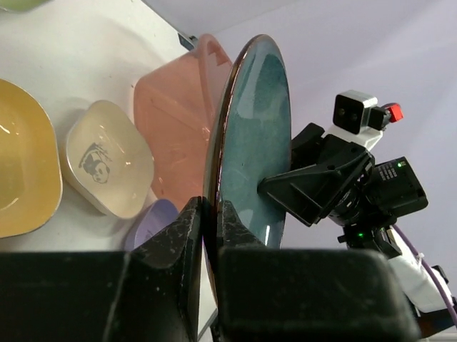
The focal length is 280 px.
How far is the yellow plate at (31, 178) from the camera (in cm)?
27.4
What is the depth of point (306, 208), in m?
0.280
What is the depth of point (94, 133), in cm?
39.1
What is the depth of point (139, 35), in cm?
56.9
